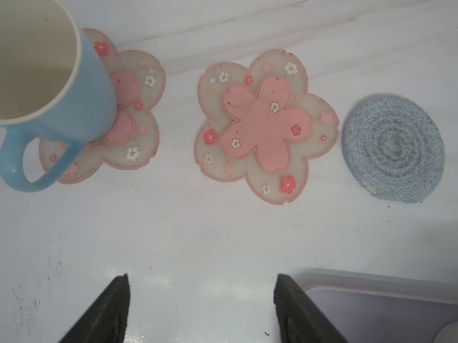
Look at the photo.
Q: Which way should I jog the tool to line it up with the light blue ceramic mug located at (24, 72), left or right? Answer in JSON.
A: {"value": "left"}
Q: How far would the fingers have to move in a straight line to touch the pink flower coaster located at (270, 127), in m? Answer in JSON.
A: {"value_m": 0.18}
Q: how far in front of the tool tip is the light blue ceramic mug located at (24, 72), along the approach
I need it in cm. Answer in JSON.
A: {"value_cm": 13}
